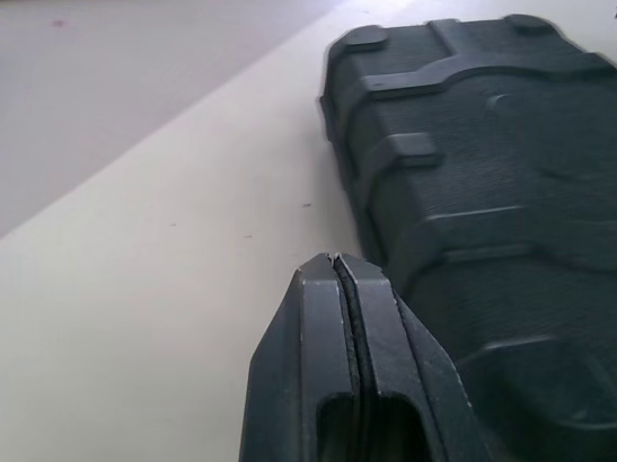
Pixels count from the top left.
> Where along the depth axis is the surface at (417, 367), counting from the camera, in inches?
2.5 inches.
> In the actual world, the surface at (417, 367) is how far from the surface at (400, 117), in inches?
5.3 inches.
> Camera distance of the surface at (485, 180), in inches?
5.8 inches.
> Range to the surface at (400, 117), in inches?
7.1 inches.
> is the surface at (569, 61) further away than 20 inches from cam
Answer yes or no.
No.
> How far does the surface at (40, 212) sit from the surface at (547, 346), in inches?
9.6 inches.
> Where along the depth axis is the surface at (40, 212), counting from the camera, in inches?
9.3 inches.
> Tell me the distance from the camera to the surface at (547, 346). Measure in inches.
4.1 inches.
